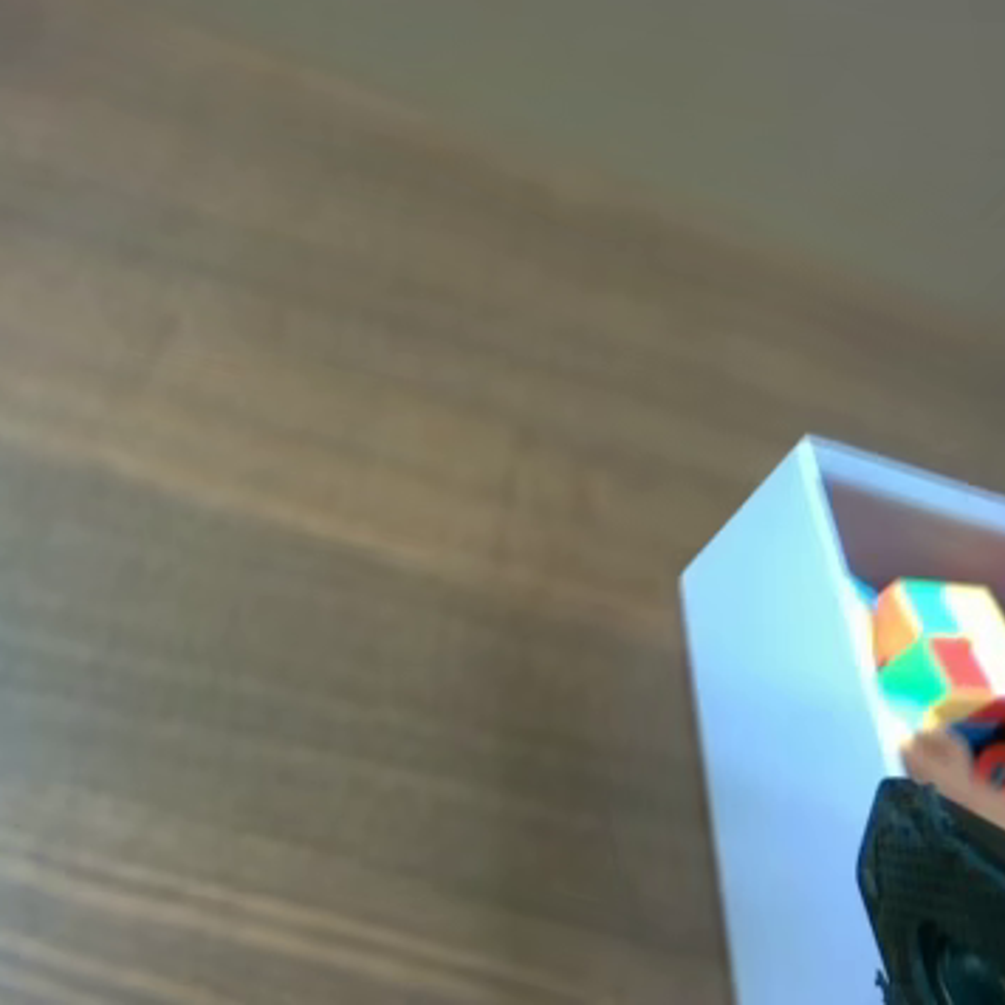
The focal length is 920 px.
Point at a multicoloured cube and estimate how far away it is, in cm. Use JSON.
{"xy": [964, 676], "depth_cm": 34.3}
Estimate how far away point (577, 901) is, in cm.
29.6
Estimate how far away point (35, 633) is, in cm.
29.7
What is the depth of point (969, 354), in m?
0.633
